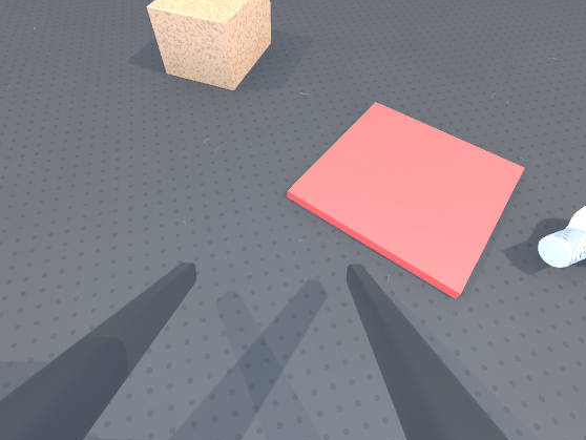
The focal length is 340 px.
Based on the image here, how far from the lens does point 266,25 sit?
11.23 inches

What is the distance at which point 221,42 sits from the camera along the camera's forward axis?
236 mm

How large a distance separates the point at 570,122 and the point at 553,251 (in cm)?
14.0

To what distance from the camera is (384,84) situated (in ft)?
0.904

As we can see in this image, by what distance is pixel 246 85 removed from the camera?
10.65 inches

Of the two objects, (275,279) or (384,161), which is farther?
(384,161)

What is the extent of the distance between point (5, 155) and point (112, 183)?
0.080m

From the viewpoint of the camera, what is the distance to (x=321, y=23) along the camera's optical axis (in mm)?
329

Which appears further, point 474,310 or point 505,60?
point 505,60

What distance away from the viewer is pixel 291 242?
0.190 meters

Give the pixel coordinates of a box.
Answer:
[213, 26]

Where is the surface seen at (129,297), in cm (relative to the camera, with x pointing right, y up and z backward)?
(-8.2, -3.9, -16.8)

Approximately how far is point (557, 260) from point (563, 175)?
0.083 m

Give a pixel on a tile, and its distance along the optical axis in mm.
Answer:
(411, 194), 203 mm

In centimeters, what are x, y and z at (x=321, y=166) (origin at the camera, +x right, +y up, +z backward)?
(1.8, 3.3, -21.5)

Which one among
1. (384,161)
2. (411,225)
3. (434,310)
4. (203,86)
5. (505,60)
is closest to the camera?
(434,310)

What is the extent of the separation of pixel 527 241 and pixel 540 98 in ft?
0.469

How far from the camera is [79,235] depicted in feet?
0.617

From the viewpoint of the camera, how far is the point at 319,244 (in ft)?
0.621
